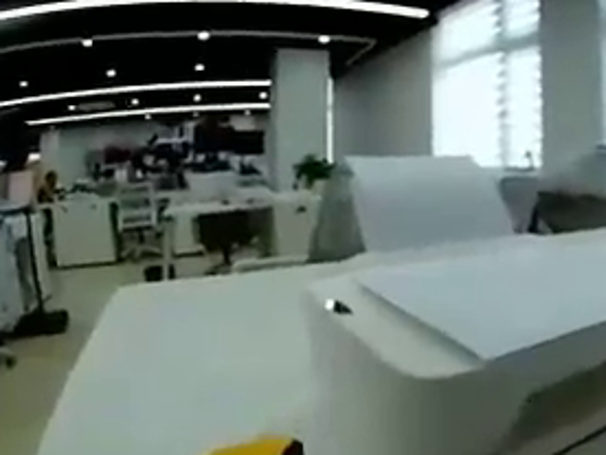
Operator: In this picture, how far from the camera is the surface at (262, 104), in cm? Say it as you would aloud.
Robot: six hundred twenty-five centimetres
Operator: From where the camera sits, does the surface at (492, 3) lie nearer than the surface at (108, 100)? Write 1 for yes and 0 for no.
Robot: 1
Operator: Depth comparison between the surface at (374, 146) and the surface at (422, 260): which is farther?
Robot: the surface at (374, 146)
Operator: Depth to the surface at (600, 190), please. Answer in cm. Say it as you would aloud.
Robot: two hundred nineteen centimetres
Operator: need distance the surface at (600, 190) to the surface at (492, 3)
Answer in cm. Say it as you would aloud.
Robot: two hundred thirty-seven centimetres
